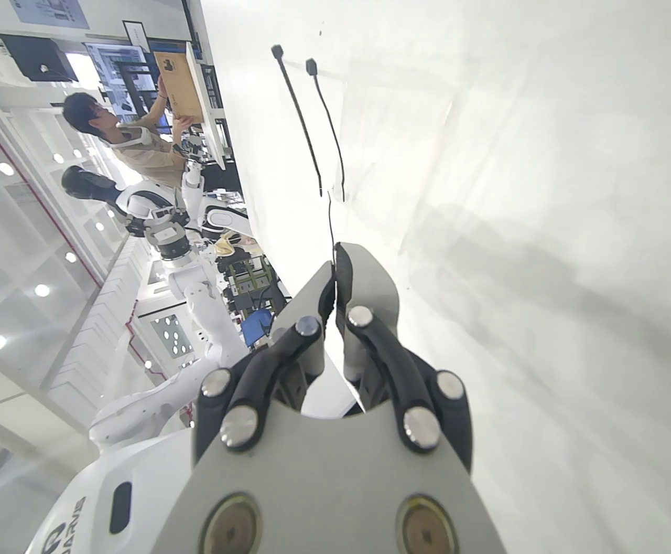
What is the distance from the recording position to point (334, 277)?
116 millimetres

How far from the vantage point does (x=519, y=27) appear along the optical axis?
70 millimetres

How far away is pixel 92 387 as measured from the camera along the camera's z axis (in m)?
3.205

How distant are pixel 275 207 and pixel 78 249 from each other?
5.612 m

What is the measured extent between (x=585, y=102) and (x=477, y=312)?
83 millimetres

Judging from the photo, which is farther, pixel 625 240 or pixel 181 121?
pixel 181 121

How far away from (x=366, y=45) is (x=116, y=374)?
5.513m

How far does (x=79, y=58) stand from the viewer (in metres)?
3.456

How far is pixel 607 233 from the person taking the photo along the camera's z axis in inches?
2.63

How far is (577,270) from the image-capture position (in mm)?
75

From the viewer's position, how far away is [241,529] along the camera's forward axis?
4.3 centimetres

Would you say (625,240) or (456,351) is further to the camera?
(456,351)

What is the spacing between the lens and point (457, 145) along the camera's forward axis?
97mm

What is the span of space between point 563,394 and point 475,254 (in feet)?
0.200

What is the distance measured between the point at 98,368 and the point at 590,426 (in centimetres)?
522.7

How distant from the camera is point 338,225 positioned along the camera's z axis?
0.215 m

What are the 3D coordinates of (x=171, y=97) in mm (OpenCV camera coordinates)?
(-1064, -968, 1390)

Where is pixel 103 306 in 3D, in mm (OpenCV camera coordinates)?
(-3934, 732, 3715)

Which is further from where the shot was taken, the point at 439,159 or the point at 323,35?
the point at 323,35

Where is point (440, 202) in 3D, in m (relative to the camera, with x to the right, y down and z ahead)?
(0.044, -0.028, 0.113)

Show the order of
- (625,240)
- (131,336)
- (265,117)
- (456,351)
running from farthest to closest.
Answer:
(131,336) → (265,117) → (456,351) → (625,240)

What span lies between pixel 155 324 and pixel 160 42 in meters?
4.796

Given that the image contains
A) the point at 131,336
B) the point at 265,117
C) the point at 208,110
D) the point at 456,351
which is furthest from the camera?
the point at 131,336
